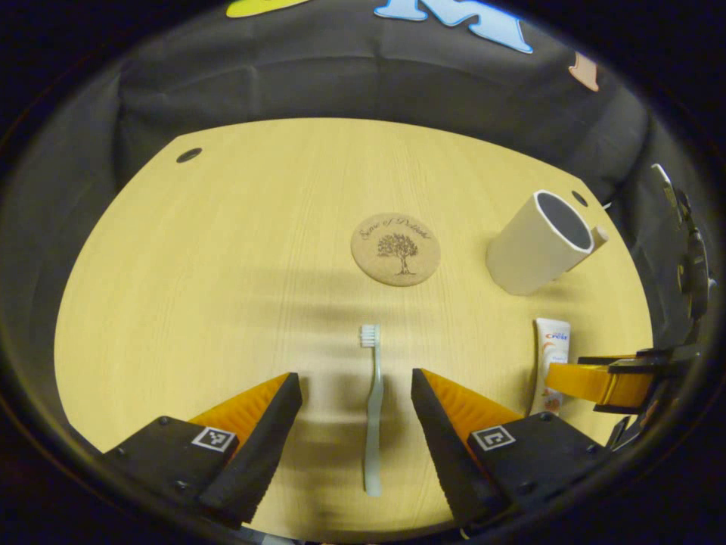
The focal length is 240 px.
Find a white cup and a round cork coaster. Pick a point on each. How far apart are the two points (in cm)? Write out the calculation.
White cup: at (542, 243), depth ≈ 14.5 cm
Round cork coaster: at (395, 244), depth ≈ 21.5 cm
Difference in the image plane ≈ 10.9 cm
Depth difference = 21.5 − 14.5 = 7.0 cm
Distance = √(difference in the image plane² + depth difference²) = √(10.9² + 7.0²) = 13.0 cm
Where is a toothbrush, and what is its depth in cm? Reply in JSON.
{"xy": [371, 330], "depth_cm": 17.9}
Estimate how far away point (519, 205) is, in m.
0.275
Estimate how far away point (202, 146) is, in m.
0.290
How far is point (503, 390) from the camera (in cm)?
16.0
